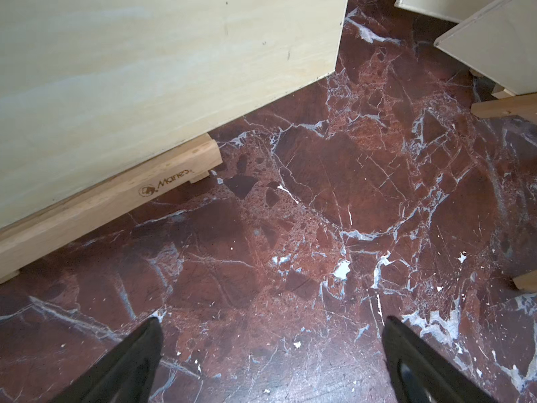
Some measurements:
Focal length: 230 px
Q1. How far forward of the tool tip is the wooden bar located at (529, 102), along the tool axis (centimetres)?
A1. approximately 21.9 centimetres

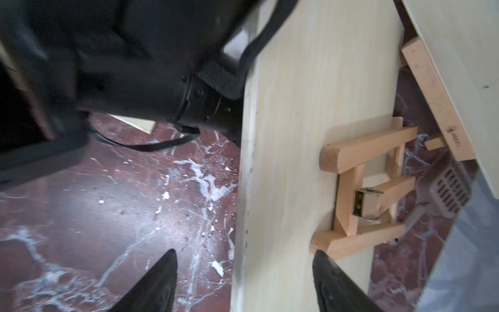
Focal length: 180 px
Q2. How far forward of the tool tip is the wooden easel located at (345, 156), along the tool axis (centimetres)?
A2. approximately 5.8 centimetres

